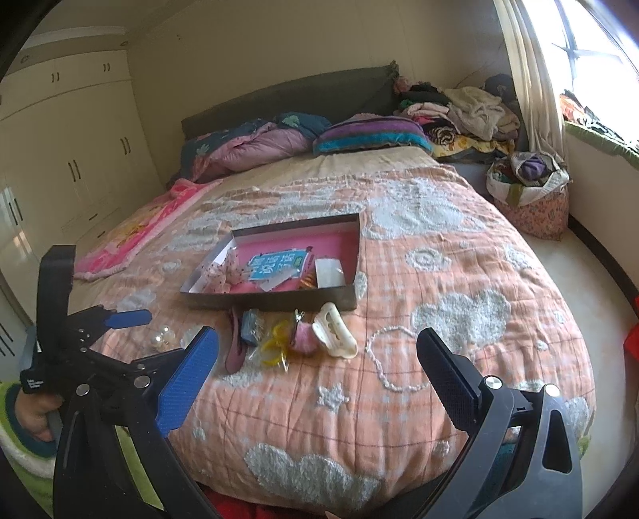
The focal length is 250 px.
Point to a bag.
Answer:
(530, 192)

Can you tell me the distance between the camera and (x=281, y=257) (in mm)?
466

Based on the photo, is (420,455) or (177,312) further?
(177,312)

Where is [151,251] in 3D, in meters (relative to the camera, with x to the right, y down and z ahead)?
(-0.559, -0.034, 0.688)

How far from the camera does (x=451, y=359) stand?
0.081m

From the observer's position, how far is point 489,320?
253mm

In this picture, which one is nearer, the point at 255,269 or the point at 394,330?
the point at 394,330

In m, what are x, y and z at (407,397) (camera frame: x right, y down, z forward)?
(0.093, 0.140, 0.213)

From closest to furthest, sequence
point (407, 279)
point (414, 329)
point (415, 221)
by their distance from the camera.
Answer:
point (414, 329) < point (407, 279) < point (415, 221)

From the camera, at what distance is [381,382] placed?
0.234m

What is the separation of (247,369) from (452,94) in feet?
6.924

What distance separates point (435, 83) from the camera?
1584mm

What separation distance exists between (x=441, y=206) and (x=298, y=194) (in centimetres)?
44.4

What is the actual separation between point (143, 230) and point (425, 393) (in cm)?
108.8

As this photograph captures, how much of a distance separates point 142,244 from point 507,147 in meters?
2.171

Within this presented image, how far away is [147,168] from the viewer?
2.345 meters

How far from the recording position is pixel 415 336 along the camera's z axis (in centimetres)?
27.3

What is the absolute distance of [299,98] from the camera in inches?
71.21
